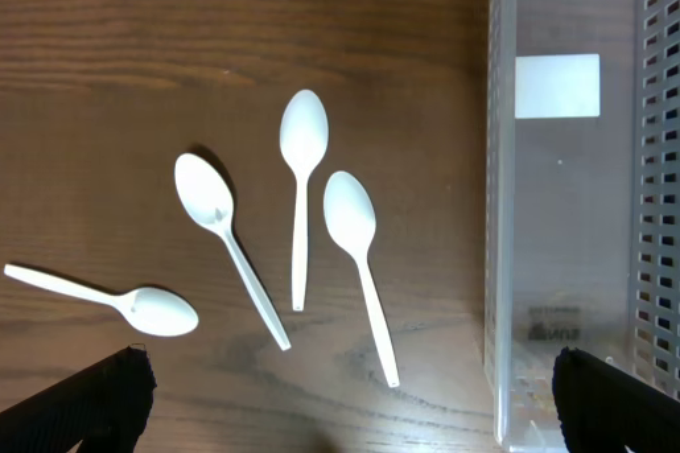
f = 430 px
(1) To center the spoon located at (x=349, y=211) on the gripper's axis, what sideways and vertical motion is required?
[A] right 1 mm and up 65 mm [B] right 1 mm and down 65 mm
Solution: [B] right 1 mm and down 65 mm
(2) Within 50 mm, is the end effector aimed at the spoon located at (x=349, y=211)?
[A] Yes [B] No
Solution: [B] No
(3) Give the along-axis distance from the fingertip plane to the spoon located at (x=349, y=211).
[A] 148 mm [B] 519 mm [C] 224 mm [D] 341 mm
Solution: [C] 224 mm
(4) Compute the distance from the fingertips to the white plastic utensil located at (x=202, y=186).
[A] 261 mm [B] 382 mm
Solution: [A] 261 mm
